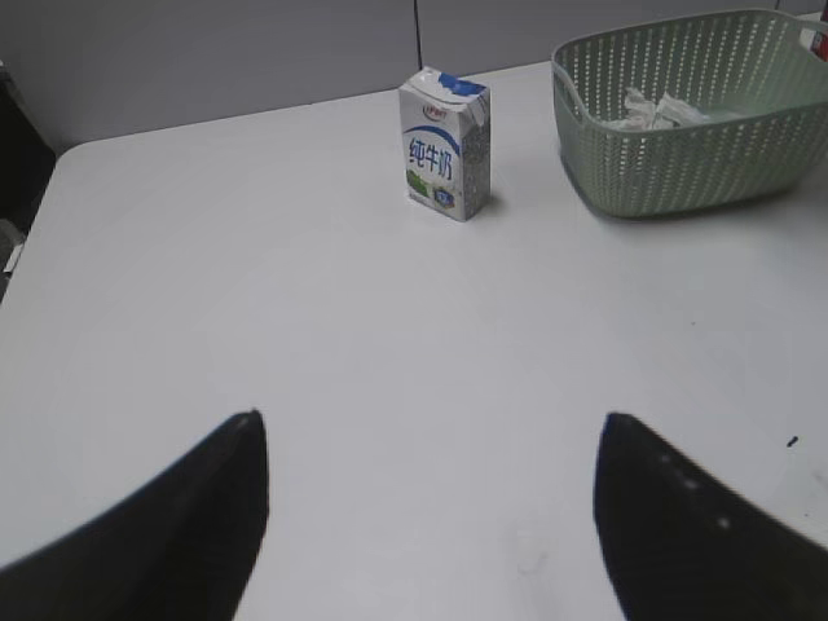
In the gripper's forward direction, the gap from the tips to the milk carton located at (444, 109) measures 37.4 cm.
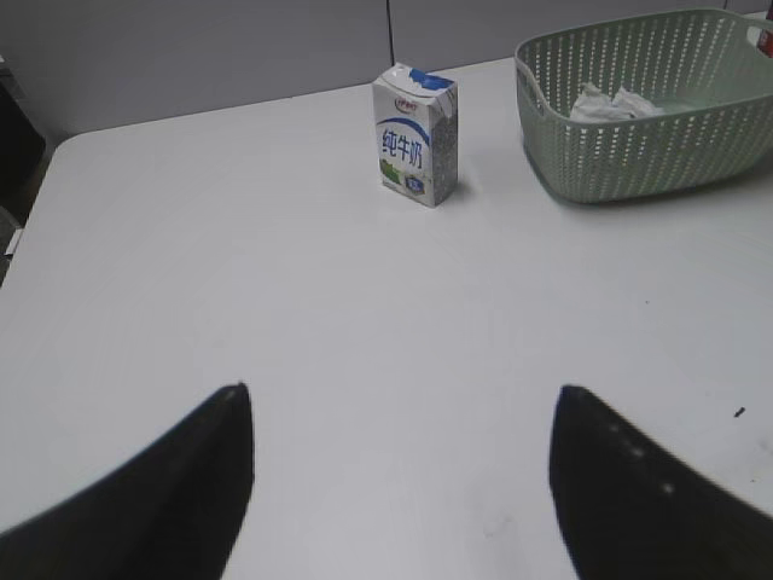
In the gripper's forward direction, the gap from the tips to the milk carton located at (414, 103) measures 37.5 cm.
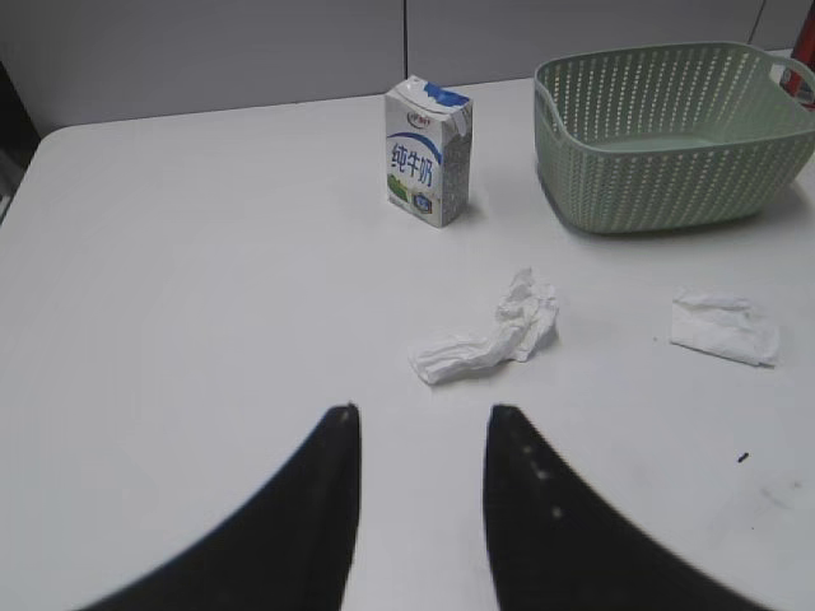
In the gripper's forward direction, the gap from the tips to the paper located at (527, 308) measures 30.5 cm.
